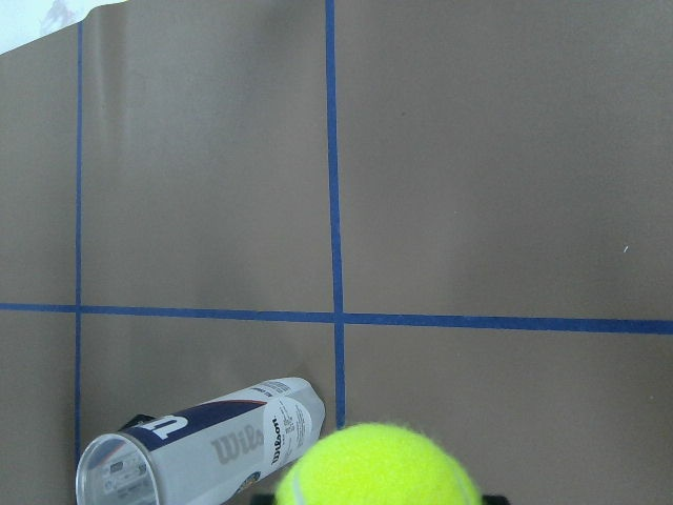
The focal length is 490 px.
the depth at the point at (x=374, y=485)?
roughly 0.125 metres
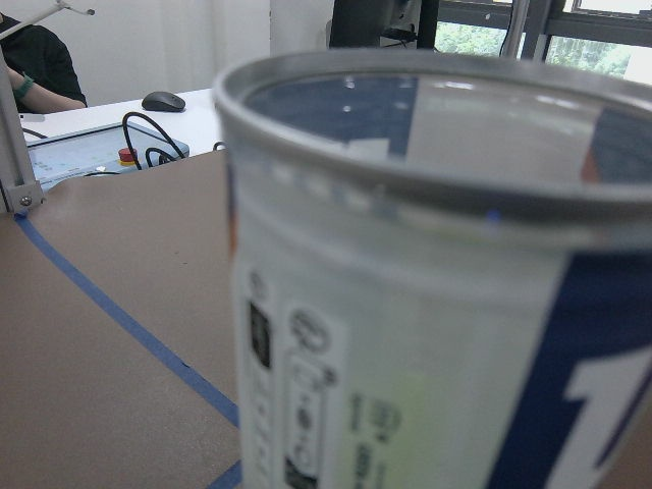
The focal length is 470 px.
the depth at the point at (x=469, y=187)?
roughly 0.087 metres
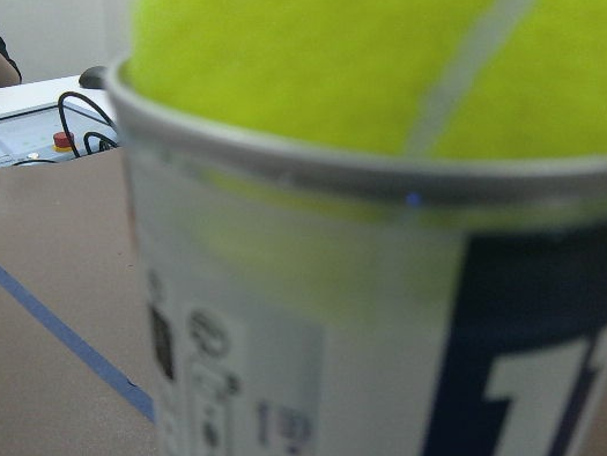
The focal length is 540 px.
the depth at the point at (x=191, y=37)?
roughly 0.133 metres
